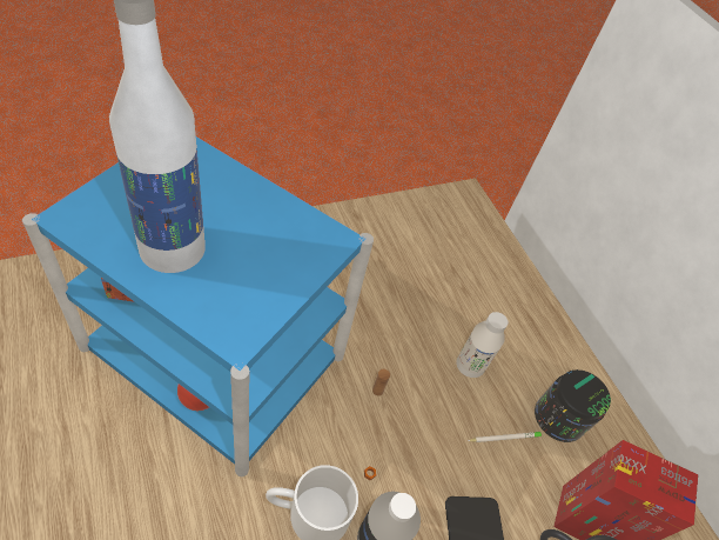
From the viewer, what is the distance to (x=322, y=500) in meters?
0.813

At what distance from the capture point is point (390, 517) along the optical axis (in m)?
0.688

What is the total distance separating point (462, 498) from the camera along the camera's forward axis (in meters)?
0.843

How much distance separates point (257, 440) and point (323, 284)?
29.3 cm

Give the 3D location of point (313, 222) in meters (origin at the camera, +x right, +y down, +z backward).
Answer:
(-0.059, -0.059, -0.744)

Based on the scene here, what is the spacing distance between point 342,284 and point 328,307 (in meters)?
0.228

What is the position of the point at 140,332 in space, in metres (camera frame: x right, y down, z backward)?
(-0.290, 0.082, -0.763)

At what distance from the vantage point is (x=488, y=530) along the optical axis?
821mm

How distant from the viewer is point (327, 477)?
0.792 metres

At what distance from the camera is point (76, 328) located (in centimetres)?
84.9

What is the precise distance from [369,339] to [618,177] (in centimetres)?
56.1

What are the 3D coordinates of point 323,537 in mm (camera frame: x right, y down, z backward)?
(-46, 339, -739)

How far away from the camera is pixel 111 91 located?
264.5 centimetres

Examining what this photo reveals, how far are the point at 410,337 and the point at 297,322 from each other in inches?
10.54

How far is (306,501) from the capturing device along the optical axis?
808mm

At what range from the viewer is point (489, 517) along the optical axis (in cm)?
83.3
